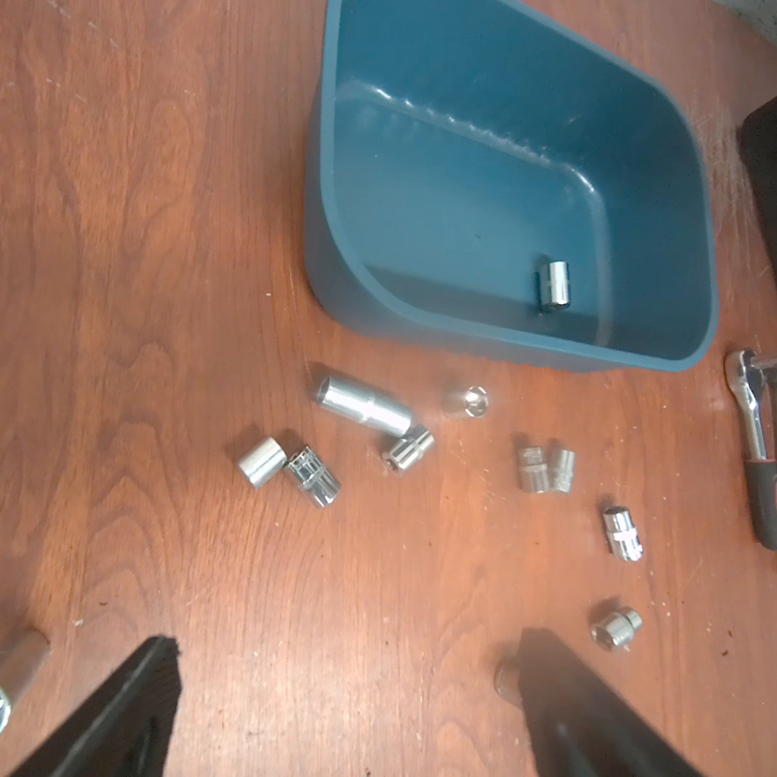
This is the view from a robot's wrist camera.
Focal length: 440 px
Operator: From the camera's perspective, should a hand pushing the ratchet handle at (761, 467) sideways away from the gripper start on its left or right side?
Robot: left
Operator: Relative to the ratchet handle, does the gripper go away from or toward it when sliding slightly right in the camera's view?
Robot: toward
